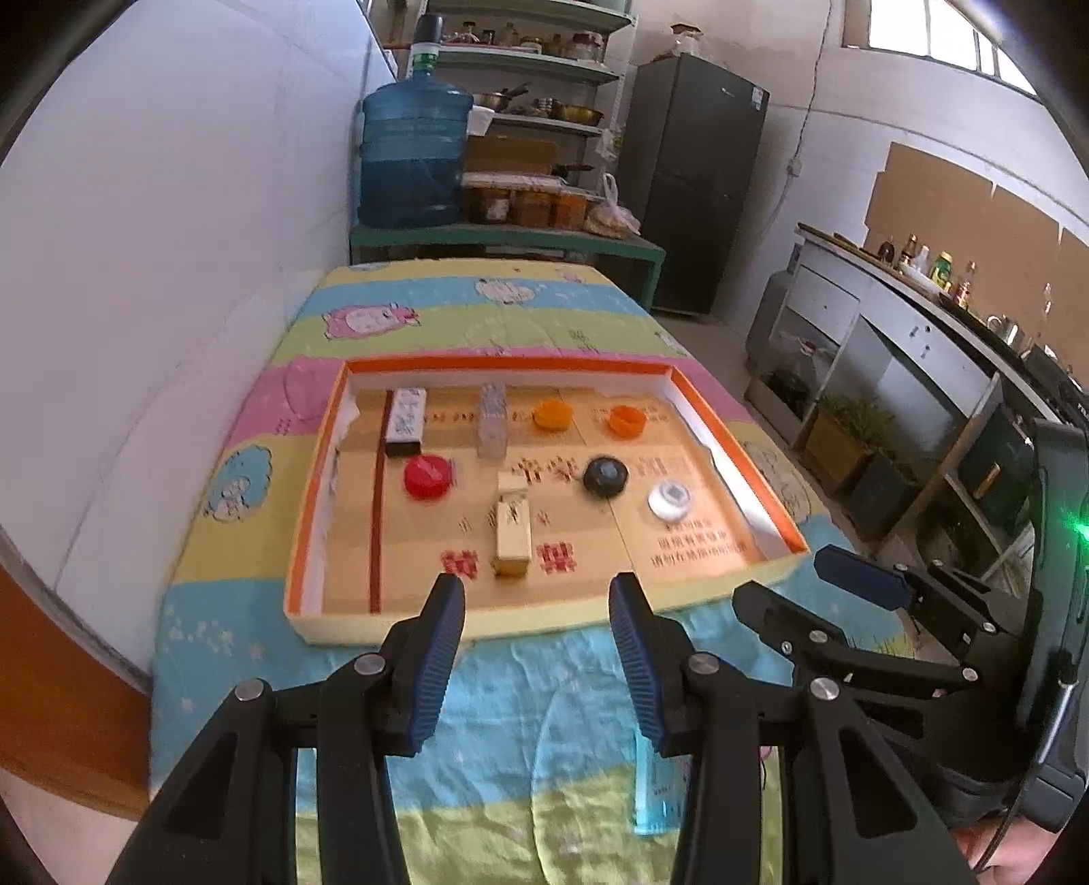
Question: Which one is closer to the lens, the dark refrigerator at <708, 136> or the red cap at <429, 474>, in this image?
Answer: The red cap is closer to the camera.

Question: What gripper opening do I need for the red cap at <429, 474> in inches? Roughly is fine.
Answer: Roughly 1 inch.

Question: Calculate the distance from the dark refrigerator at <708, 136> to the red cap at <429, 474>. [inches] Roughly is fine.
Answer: 85 inches or so.

